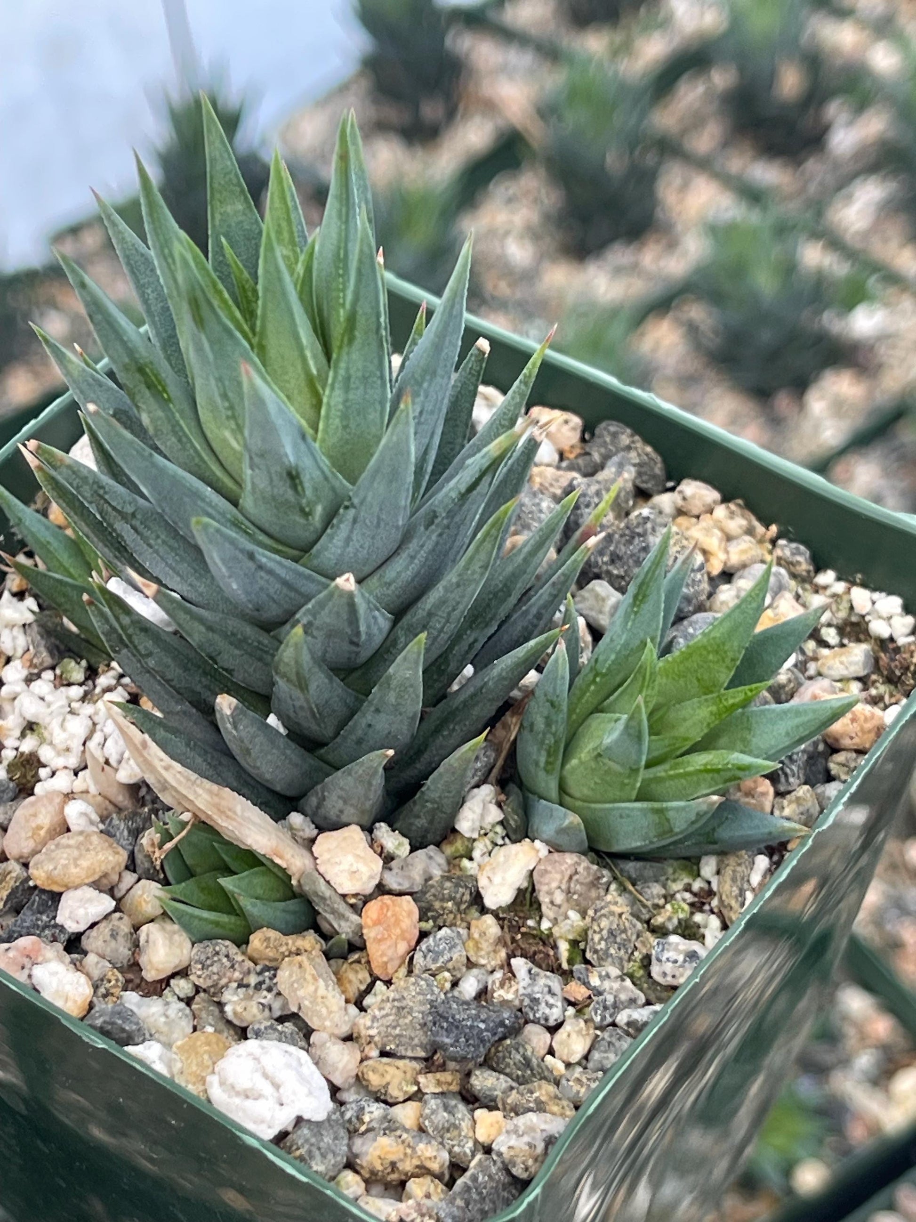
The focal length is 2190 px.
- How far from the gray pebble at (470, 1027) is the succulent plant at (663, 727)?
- 3.5 cm
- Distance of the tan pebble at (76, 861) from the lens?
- 22.4 cm
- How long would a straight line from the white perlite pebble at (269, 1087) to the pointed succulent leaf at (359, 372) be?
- 6.7 cm
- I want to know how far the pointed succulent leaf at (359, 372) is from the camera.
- 19.0 cm
